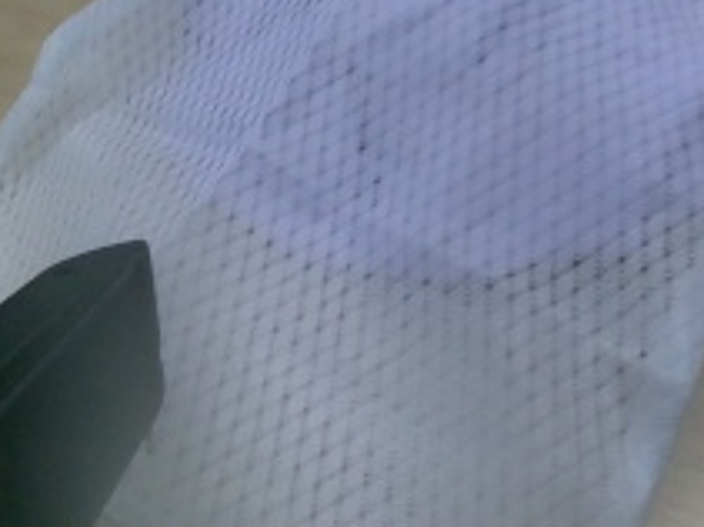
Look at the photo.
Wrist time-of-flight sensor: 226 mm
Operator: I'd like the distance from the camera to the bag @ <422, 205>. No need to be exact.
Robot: 23 cm.
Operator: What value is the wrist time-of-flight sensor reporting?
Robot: The wrist time-of-flight sensor is reporting 226 mm.
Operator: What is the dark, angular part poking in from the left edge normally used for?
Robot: It is normally used for gripping and holding objects.
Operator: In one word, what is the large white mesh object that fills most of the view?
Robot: Bag
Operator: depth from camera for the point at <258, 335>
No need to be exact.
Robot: 23 cm.
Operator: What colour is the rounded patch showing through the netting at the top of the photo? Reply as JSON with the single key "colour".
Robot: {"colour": "purple"}
